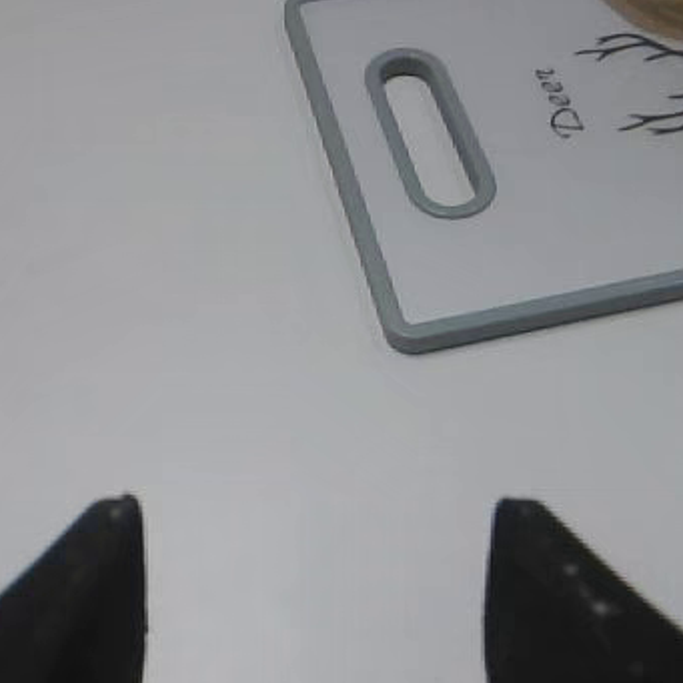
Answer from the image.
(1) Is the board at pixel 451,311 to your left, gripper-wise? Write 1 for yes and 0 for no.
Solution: 0
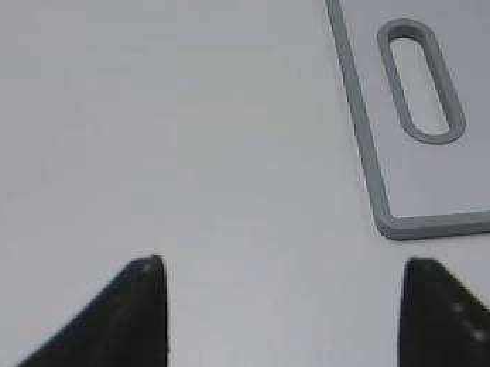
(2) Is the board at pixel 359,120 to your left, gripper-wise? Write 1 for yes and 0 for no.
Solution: 0
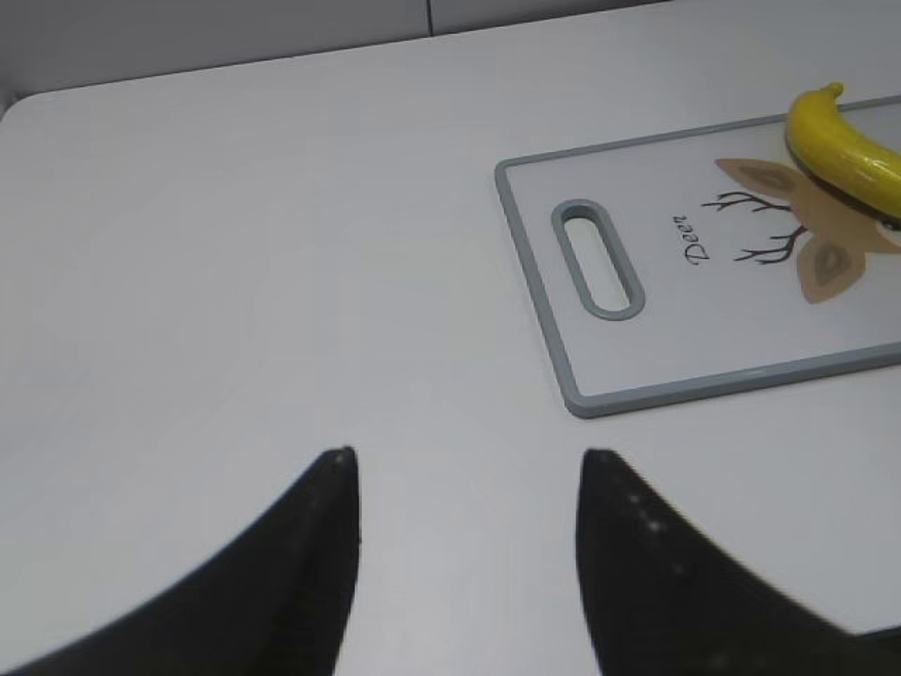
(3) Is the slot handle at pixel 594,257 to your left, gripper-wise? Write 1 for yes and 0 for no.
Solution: 0
